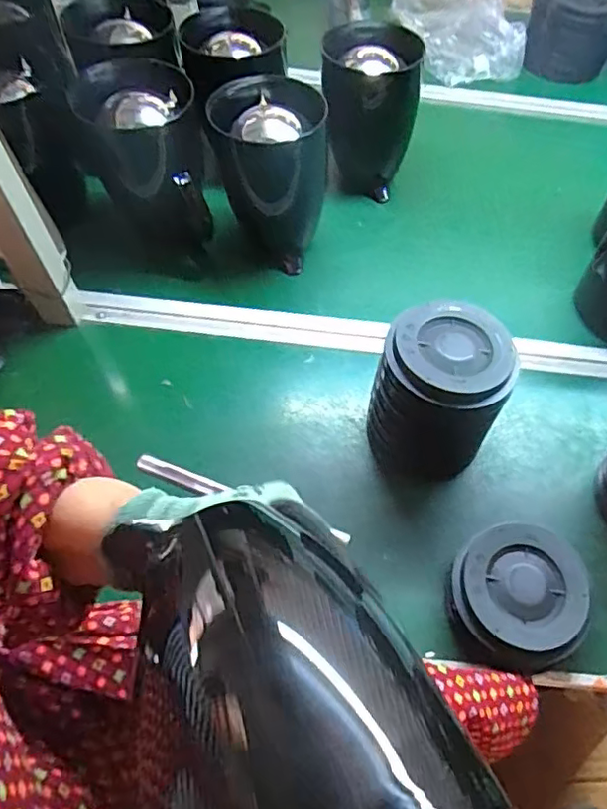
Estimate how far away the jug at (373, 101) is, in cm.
79.5
